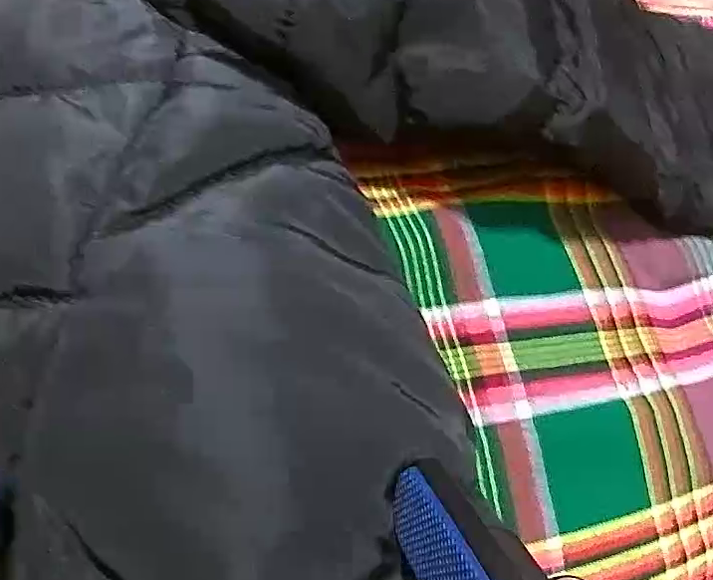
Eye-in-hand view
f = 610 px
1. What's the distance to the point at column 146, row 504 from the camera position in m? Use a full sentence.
The point at column 146, row 504 has a depth from the camera of 0.114m.
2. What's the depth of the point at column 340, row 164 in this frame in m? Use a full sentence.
The camera is separated from the point at column 340, row 164 by 0.184m.
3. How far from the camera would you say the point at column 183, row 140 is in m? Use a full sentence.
Along the camera's viewing axis, the point at column 183, row 140 is 0.169m out.
